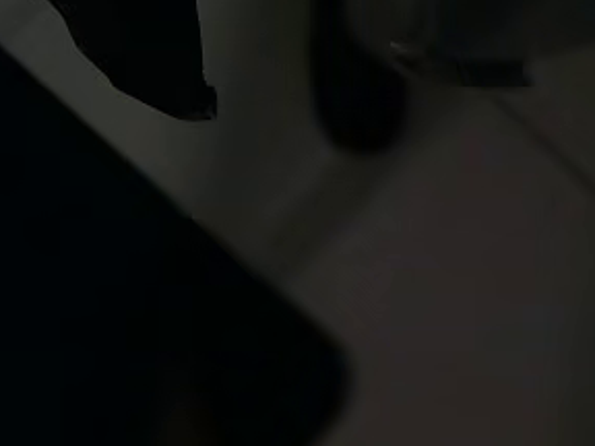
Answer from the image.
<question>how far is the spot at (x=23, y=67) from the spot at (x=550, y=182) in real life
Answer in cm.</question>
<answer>39.7</answer>
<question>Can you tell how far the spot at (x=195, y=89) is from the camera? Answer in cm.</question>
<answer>10.9</answer>
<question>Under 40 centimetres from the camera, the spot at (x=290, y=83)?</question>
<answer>Nope</answer>
